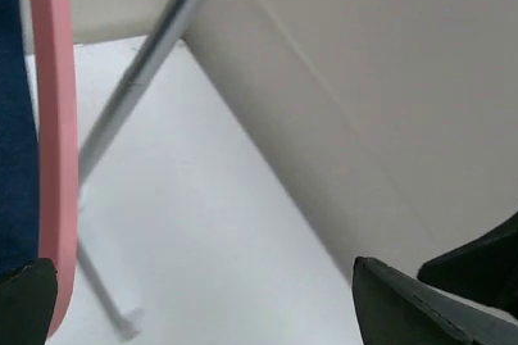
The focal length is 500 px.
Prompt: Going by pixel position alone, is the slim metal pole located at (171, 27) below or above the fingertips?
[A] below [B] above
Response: [B] above

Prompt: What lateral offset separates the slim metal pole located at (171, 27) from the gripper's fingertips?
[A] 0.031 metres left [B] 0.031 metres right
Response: [A] 0.031 metres left

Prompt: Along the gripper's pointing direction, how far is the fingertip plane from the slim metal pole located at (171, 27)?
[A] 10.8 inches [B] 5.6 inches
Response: [A] 10.8 inches

